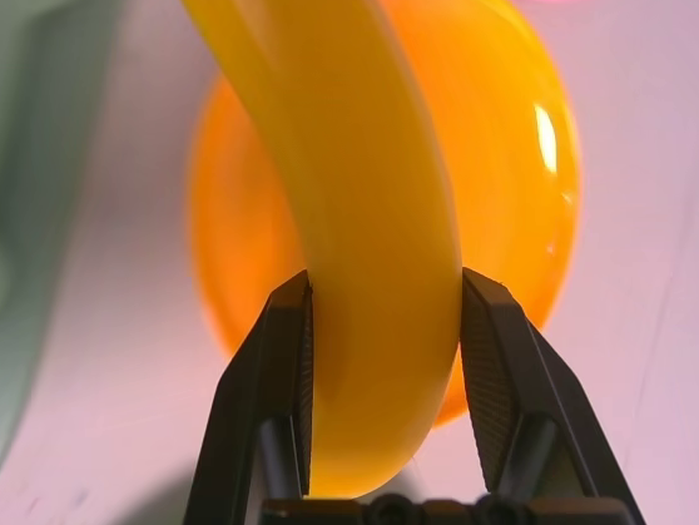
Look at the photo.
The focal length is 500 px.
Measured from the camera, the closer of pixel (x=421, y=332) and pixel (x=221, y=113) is pixel (x=421, y=332).
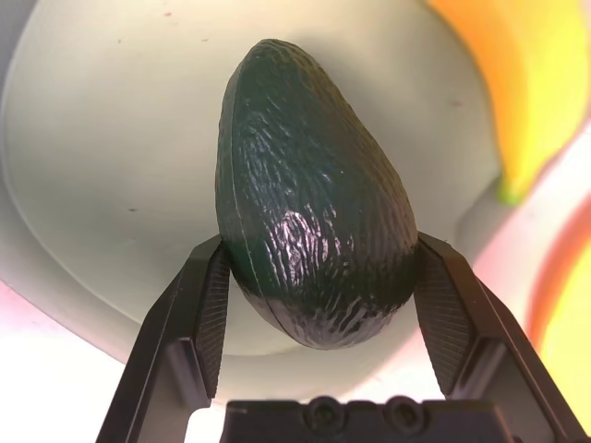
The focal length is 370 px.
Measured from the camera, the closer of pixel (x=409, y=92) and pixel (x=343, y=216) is pixel (x=343, y=216).
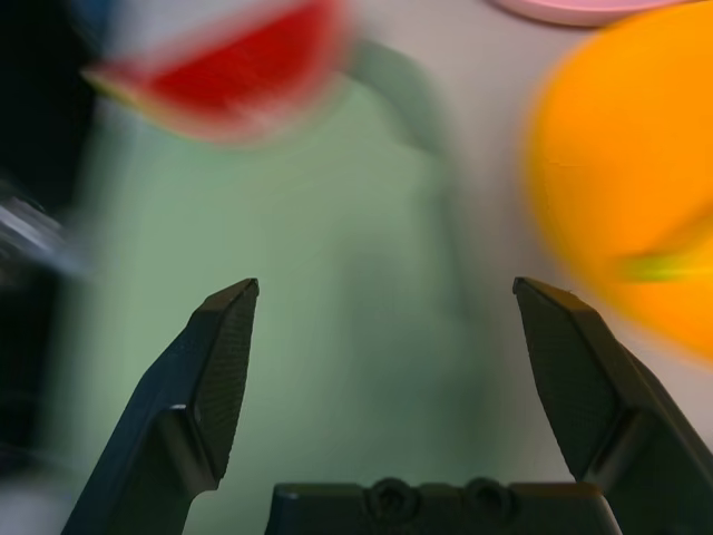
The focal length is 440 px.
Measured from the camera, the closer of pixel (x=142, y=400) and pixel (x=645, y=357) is pixel (x=142, y=400).
